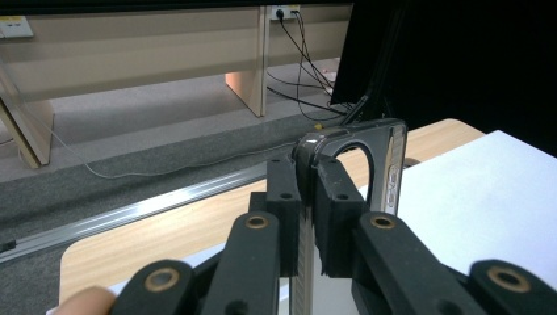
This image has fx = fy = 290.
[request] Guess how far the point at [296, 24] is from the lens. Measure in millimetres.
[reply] 1544 millimetres
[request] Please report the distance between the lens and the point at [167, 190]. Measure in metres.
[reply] 1.312 metres
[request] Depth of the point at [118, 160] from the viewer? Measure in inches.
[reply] 57.0 inches
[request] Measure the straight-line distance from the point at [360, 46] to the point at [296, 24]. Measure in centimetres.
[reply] 38.0 centimetres
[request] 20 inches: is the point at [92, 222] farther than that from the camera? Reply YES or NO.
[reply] YES
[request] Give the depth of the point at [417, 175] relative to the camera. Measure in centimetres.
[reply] 47.1 centimetres
